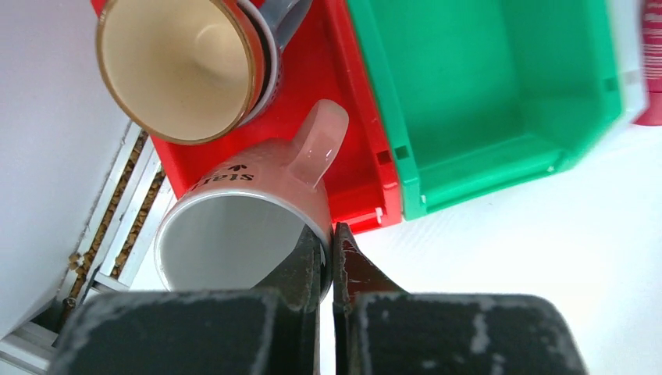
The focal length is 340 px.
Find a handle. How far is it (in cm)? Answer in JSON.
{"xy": [320, 134], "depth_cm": 12.7}
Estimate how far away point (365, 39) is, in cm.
16.6
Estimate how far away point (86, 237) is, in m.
0.321
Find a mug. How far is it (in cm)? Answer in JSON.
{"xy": [189, 52], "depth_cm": 17.0}
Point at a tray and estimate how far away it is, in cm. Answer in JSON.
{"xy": [492, 73], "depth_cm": 24.1}
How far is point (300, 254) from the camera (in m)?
0.103
